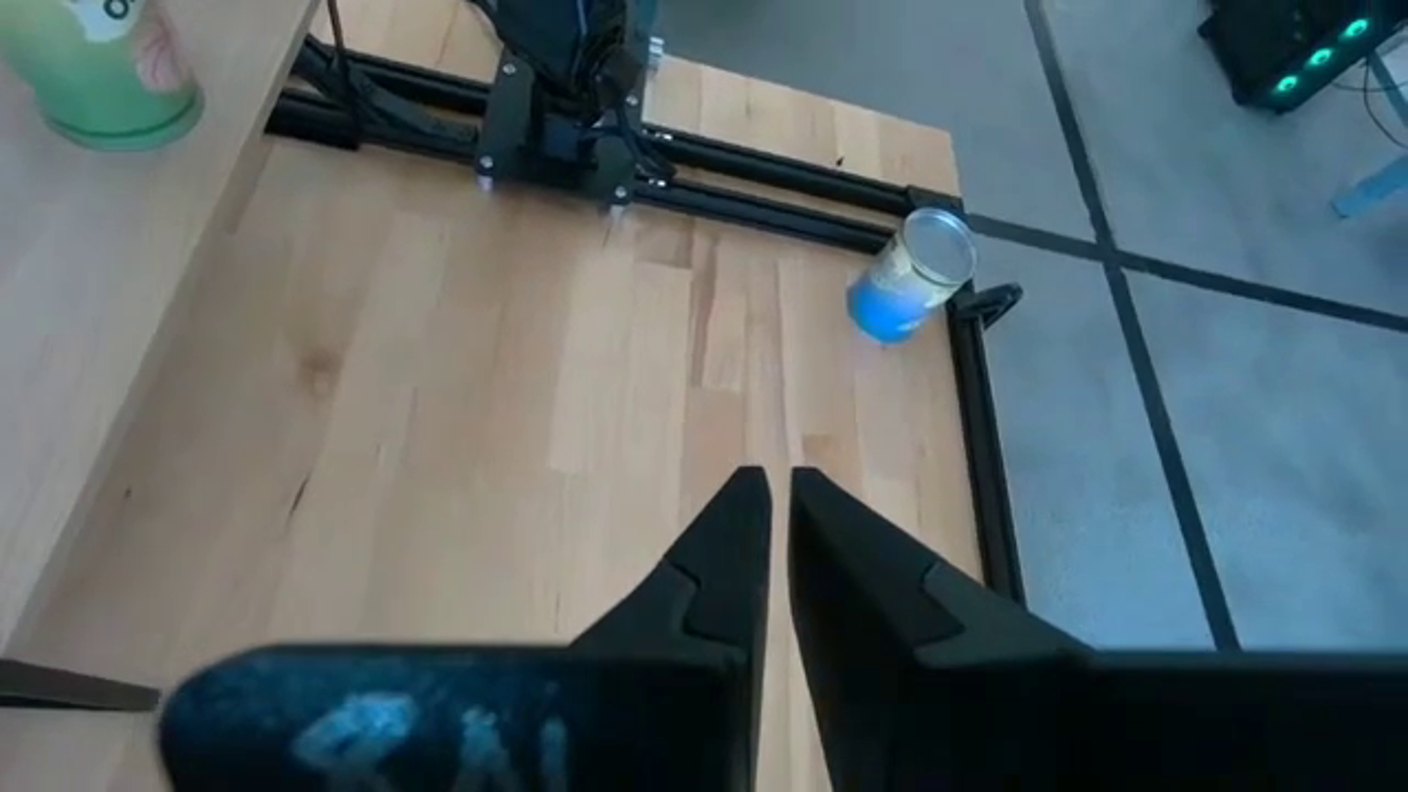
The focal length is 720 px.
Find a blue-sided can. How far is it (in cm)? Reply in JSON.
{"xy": [920, 271], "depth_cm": 53.7}
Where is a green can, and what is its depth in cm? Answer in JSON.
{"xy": [91, 51], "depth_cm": 29.8}
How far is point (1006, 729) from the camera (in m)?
0.045
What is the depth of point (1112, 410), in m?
1.820
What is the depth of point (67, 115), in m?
0.324
